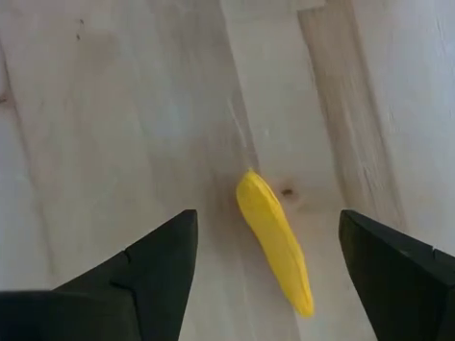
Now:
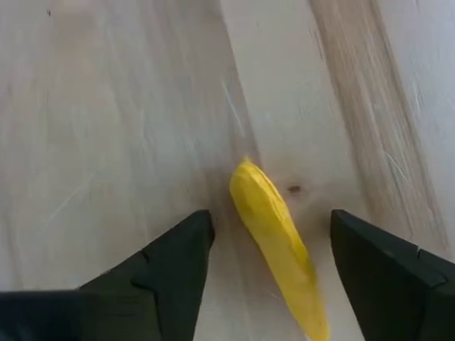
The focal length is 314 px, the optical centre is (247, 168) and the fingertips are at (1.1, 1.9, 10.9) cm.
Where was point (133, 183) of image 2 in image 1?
[153, 187]
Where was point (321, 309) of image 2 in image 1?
[308, 288]
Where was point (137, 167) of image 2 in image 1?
[157, 173]
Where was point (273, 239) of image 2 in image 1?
[271, 234]
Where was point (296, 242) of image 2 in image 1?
[290, 236]
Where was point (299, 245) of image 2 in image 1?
[292, 239]
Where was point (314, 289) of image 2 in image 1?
[303, 273]
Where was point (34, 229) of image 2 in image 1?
[65, 225]
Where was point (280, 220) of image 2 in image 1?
[276, 219]
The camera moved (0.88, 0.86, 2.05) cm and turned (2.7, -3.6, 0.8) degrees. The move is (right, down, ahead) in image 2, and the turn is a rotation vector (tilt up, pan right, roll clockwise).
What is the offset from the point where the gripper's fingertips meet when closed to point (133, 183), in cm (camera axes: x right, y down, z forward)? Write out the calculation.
Match in image 1: (153, 187)
Lens distortion: small
Corrected for the turn = (153, 187) rotated by (-2.7, 3.6, -0.8) degrees = (174, 203)
Shift in x = 174 - 133 = 41 px
Pixels from centre = 174 - 247 = -73 px
Depth = (focal length * move right - pixels from centre * move ahead) / shift = (314 * 0.88 - (-73) * 2.05) / 41 = (276.32 - (-149.65)) / 41 = 425.97 / 41 = 10.4 cm
Right of the camera = (x - centre x) * depth / focal length = (133 - 247) * 10.4 / 314 = -3.8 cm
Down from the camera = (y - centre y) * depth / focal length = (183 - 168) * 10.4 / 314 = 0.5 cm
From the fingertips = (right, down, depth) - fingertips = (-3.8, 0.5, 10.4) - (1.1, 1.9, 10.9) = (-4.9, -1.4, -0.5) cm
Is that point where the fingertips would close? maybe
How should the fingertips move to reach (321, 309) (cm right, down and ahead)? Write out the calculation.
Match in image 1: (308, 288)
Lens distortion: small
Corrected for the turn = (308, 288) rotated by (-2.7, 3.6, -0.8) degrees = (332, 306)
Shift in x = 332 - 321 = 11 px
Pixels from centre = 332 - 247 = 85 px
Depth = (focal length * move right - pixels from centre * move ahead) / shift = (314 * 0.88 - 85 * 2.05) / 11 = (276.32 - 174.25) / 11 = 102.07 / 11 = 9.3 cm
Right of the camera = (x - centre x) * depth / focal length = (321 - 247) * 9.3 / 314 = 2.2 cm
Down from the camera = (y - centre y) * depth / focal length = (309 - 168) * 9.3 / 314 = 4.2 cm
From the fingertips = (right, down, depth) - fingertips = (2.2, 4.2, 9.3) - (1.1, 1.9, 10.9) = (1.1, 2.3, -1.6) cm
Is that point where the fingertips would close? maybe
